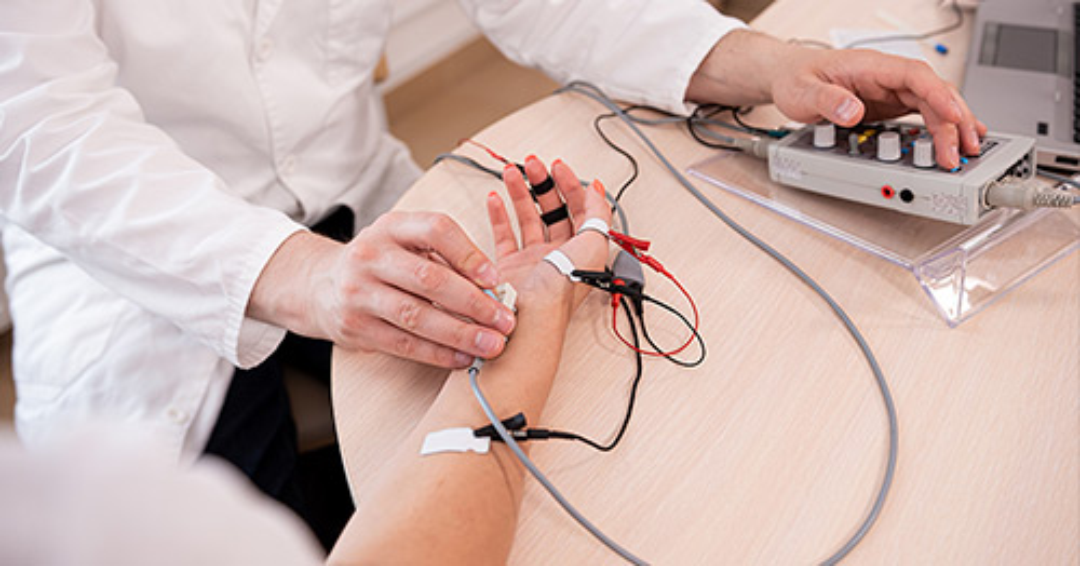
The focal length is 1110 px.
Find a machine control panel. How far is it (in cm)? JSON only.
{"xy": [897, 169], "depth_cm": 79.2}
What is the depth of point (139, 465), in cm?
43.0
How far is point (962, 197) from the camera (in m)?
0.766
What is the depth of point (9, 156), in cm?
78.8
